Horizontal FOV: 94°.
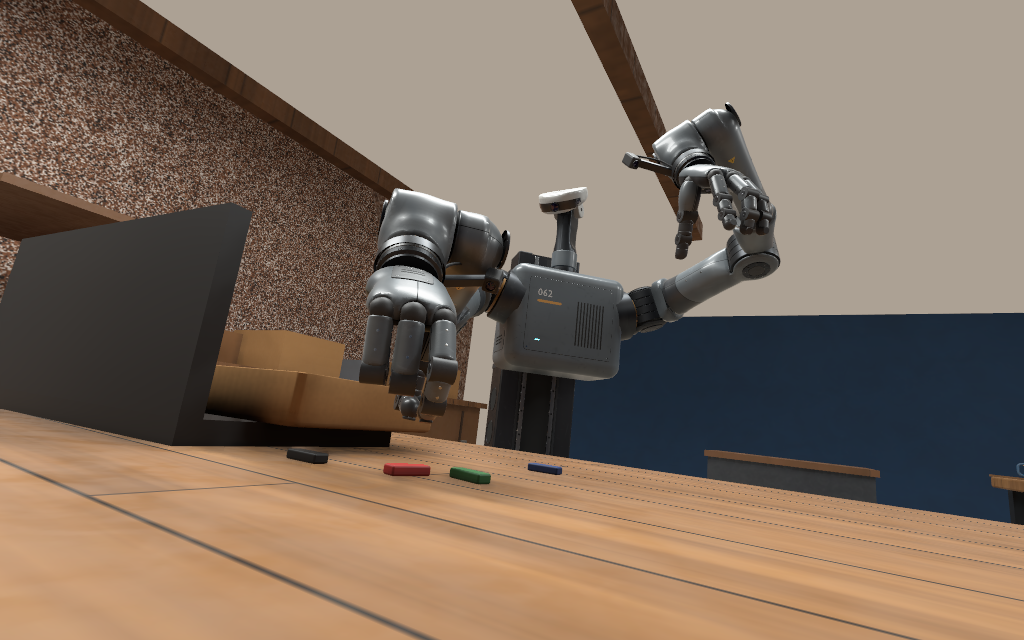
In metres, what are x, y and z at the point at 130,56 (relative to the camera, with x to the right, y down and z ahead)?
(-2.945, -2.034, 3.695)

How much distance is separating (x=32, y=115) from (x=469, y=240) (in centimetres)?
438.0

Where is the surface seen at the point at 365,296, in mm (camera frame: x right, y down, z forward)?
(-1751, -281, 5722)

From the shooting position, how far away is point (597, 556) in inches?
7.56

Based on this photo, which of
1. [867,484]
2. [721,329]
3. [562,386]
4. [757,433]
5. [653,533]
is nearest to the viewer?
[653,533]

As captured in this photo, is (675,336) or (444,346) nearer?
(444,346)

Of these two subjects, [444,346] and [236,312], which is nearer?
[444,346]

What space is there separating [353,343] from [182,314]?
5.379 metres

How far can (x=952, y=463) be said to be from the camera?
6.502m

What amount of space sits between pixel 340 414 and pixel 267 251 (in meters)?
4.778

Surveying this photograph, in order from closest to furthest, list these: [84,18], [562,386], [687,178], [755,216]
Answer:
[755,216]
[687,178]
[562,386]
[84,18]

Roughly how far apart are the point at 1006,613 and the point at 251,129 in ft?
17.830

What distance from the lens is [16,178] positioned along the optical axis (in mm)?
2032

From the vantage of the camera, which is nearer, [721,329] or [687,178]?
[687,178]

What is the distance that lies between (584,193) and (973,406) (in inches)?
325.21

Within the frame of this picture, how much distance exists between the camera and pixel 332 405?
1.548ft

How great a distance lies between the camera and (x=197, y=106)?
161.88 inches

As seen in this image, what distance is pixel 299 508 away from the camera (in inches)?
8.54

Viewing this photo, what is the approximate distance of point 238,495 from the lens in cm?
23.0

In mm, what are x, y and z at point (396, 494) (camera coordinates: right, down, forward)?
(-67, 102, 280)

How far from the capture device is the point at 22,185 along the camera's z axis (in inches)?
80.63

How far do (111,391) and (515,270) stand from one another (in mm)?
798

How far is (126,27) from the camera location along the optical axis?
3.333 m
